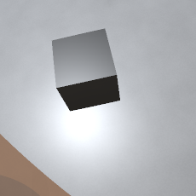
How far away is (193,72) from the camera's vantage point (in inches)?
6.34

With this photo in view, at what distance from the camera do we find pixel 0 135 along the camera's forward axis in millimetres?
160

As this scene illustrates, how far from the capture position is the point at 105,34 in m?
0.143

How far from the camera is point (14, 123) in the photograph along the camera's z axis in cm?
16.2

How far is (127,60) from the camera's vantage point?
172mm

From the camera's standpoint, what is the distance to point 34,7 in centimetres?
20.6

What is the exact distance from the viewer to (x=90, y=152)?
0.148 metres

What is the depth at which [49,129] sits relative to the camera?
0.157 metres
